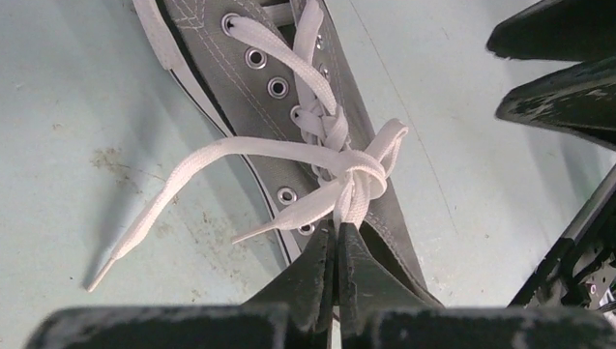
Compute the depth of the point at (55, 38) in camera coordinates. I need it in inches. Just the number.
7.3
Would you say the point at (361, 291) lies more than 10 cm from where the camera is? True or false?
False.
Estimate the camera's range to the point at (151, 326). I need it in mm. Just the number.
34
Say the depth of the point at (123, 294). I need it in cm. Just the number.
19.9
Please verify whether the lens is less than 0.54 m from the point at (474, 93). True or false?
True.
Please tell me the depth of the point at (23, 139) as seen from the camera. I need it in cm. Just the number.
18.0
